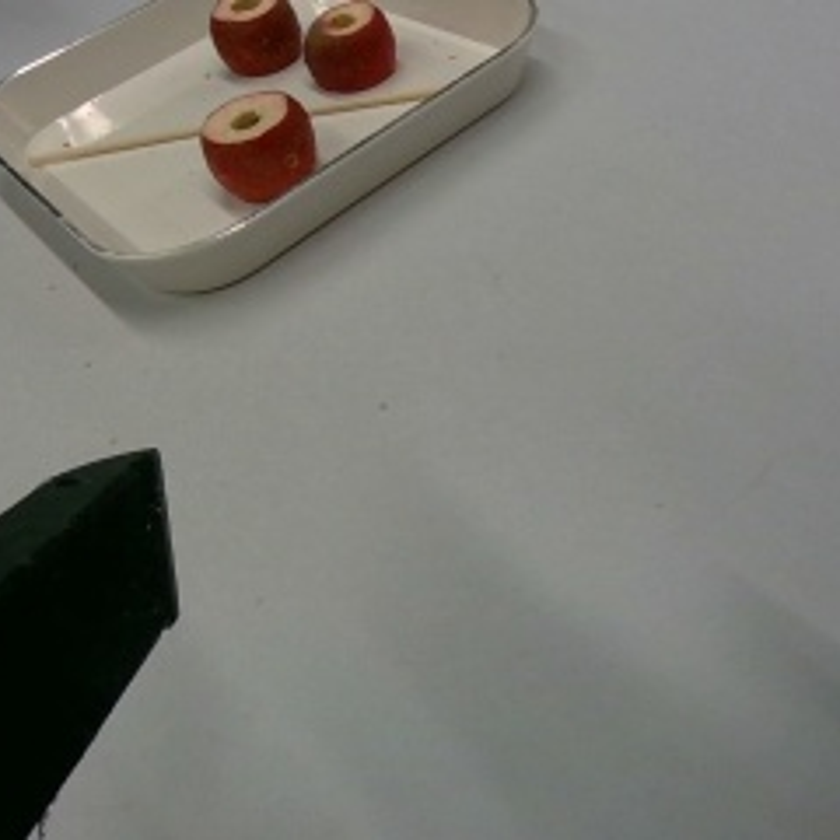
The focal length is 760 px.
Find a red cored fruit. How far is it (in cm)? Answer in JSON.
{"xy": [348, 43], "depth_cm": 23.1}
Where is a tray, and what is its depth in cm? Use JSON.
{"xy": [138, 82], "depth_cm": 27.8}
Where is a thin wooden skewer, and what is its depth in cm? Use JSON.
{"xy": [75, 152], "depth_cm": 25.3}
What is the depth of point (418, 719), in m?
0.121
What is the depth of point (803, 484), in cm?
13.5
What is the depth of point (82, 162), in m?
0.248
